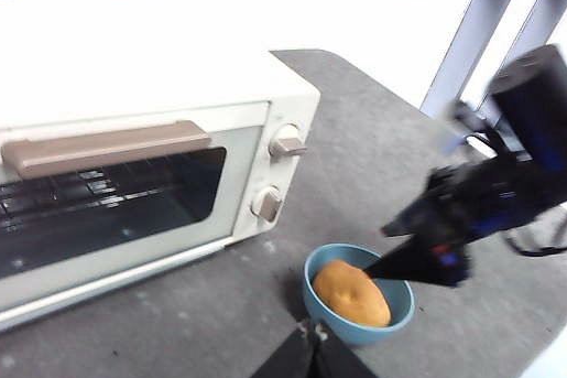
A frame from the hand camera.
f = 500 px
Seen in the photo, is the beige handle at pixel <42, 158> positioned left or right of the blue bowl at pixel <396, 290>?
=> left
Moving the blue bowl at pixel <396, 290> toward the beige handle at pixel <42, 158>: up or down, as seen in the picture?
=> up
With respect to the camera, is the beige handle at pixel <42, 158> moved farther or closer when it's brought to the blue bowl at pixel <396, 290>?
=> farther
